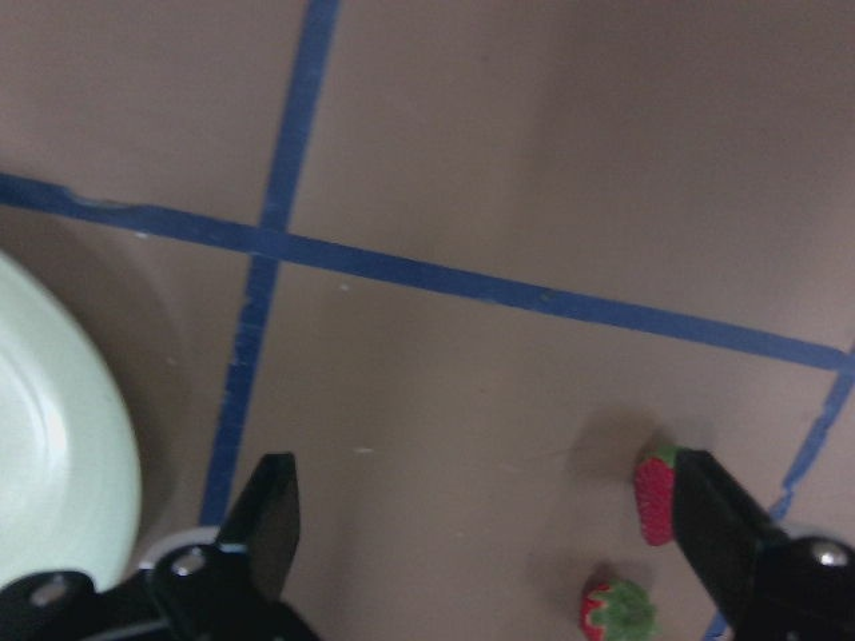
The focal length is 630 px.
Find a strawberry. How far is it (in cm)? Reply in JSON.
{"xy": [655, 473], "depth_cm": 23.9}
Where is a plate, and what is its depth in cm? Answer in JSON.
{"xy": [70, 461], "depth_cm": 21.1}
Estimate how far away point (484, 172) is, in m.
0.210
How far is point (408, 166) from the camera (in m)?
0.206
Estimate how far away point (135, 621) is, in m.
0.094
